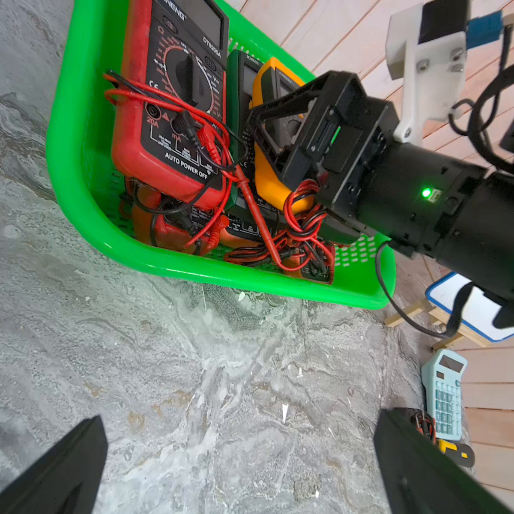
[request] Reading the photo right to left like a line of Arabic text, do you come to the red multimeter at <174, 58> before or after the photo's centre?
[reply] after
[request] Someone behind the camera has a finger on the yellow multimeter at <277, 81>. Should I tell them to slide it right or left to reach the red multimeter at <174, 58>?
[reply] left
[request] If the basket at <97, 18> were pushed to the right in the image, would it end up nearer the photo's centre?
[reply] yes
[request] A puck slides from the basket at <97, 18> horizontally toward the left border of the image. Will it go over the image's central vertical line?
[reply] no
